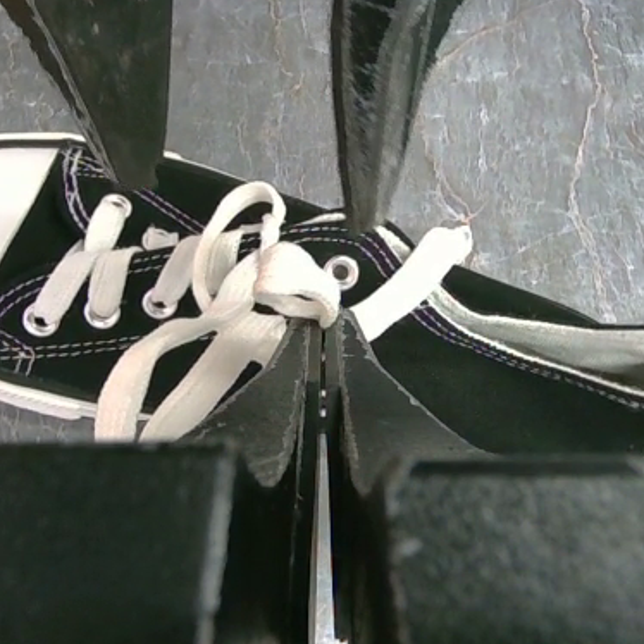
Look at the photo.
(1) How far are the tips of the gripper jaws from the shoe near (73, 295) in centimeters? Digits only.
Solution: 7.8
